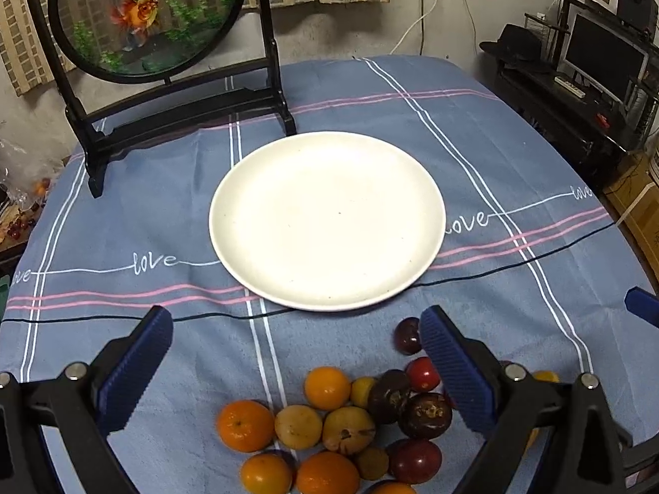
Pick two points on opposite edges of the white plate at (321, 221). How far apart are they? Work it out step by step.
Real span ≈ 24.9 cm
Opposite edges: (209, 221), (445, 221)
Span in the image = 445 - 209 = 236 px
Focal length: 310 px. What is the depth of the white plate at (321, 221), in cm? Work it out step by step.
Distance from the camera = focal length × real span / span in the image = 310 × 24.9 / 236 = 32.7 cm
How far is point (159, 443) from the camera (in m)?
0.20
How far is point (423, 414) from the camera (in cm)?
18.6
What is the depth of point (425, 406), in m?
0.19
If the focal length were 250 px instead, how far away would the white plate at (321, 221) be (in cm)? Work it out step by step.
Distance from the camera = focal length × real span / span in the image = 250 × 24.9 / 236 = 26.4 cm
